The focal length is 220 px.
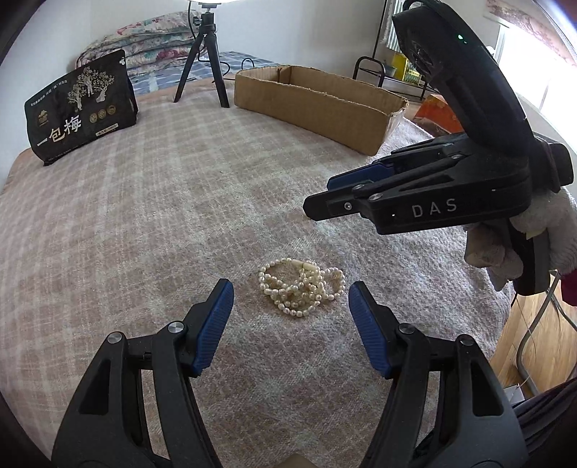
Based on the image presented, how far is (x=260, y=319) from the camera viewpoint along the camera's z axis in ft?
0.42

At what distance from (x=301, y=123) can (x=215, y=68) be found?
0.21m

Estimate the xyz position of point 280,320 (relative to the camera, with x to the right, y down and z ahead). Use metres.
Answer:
(-0.005, 0.058, 0.130)

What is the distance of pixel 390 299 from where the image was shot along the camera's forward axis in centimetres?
14.5

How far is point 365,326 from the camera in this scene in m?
0.09

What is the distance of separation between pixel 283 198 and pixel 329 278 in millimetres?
83

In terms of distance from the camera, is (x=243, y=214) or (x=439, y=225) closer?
(x=439, y=225)

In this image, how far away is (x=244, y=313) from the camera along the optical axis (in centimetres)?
13.0

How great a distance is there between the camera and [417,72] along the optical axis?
158.0 cm

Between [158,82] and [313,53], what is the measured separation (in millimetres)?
1585

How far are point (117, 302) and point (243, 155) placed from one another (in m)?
0.19

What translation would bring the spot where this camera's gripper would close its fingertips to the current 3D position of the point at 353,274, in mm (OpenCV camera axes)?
(47, 0, 26)

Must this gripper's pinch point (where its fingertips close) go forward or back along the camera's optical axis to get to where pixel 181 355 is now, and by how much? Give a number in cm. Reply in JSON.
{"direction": "back", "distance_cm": 6.8}

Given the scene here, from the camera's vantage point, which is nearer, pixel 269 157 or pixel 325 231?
pixel 325 231

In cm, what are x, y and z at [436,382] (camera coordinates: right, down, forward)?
(10.4, 11.0, 10.2)

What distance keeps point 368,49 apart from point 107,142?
2.49 m

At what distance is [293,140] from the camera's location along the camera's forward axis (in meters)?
0.27

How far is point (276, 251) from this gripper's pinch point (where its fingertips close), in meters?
0.04

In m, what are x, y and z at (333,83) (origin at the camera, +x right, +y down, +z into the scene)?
(0.086, -0.282, 0.366)

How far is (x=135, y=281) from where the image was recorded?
0.13 meters

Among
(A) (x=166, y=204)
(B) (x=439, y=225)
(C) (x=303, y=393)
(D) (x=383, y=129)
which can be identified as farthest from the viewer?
(D) (x=383, y=129)

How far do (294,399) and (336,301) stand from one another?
7.0 cm

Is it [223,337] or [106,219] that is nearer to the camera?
[223,337]

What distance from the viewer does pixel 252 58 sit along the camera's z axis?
92.1 cm

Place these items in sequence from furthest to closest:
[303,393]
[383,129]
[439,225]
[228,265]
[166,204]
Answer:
[383,129]
[166,204]
[228,265]
[303,393]
[439,225]

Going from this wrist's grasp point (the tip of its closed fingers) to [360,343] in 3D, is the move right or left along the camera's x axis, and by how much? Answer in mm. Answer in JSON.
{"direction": "right", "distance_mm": 46}

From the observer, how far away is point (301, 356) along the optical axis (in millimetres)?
116
